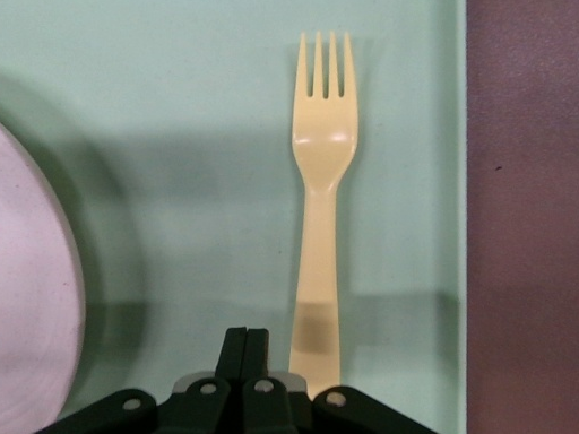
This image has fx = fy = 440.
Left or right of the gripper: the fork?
Right.
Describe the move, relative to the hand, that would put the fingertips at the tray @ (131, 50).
1.9 in left / 4.6 in up / 1.2 in forward.
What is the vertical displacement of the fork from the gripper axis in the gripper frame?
3.3 in up.
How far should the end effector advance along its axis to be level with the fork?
0.5 in.
